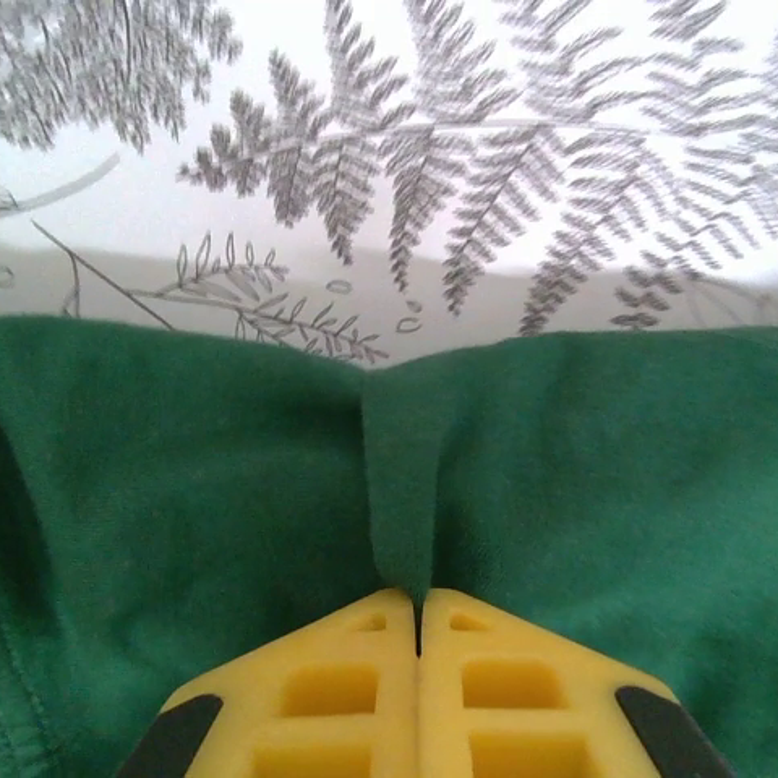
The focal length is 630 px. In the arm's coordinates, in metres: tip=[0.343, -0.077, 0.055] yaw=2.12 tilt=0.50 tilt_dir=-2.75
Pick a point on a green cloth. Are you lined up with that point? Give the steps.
Green cloth: pixel (120, 506)
Spot straight below the gripper: (411, 596)
Error right in the picture ≈ -0.055 m
Error up in the picture ≈ 0.014 m
Picture right, in the arm's axes = (cos(yaw), sin(yaw)) = (cos(2.12), sin(2.12)) = (-0.522, 0.853)
Picture up, in the arm's axes = (-sin(yaw), cos(yaw)) = (-0.853, -0.522)
Move = error right × picture right + error up × picture up = -0.055 × (-0.522, 0.853) + 0.014 × (-0.853, -0.522) = (0.017, -0.054) m
Target = tip + move = (0.343, -0.077) + (0.017, -0.054) = (0.360, -0.131) m
Length of the move = √(0.017² + (-0.054)²) = 0.057 m
Lined up (within 0.02 m)? 0.057 ≥ 0.02, so no
